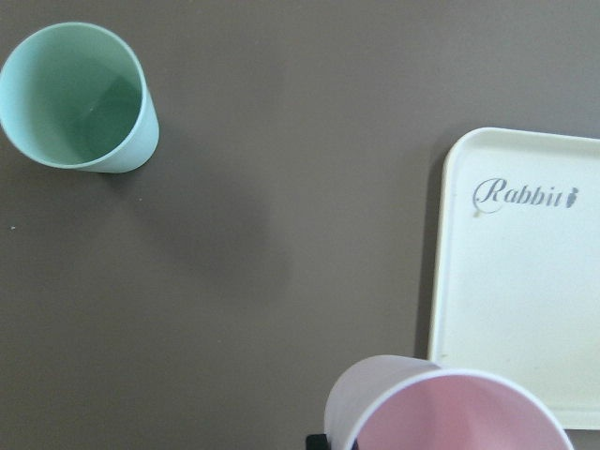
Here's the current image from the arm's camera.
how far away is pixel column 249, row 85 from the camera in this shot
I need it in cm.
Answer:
That's 32.2 centimetres.
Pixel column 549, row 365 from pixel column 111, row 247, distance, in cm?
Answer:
roughly 34.2 centimetres
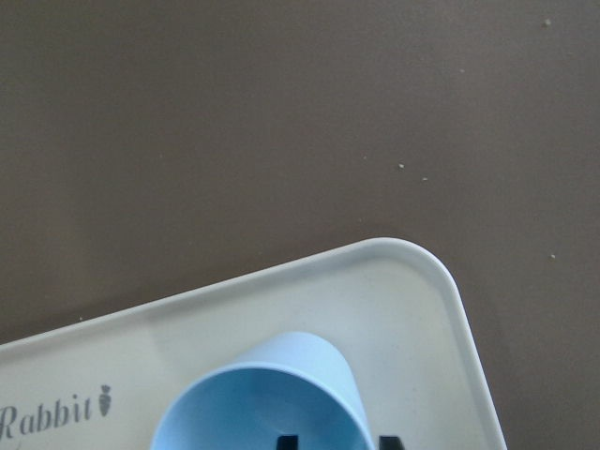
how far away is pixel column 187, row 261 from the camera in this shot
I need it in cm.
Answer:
That's 23.4 centimetres.
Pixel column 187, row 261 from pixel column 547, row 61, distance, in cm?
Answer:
roughly 20.6 centimetres
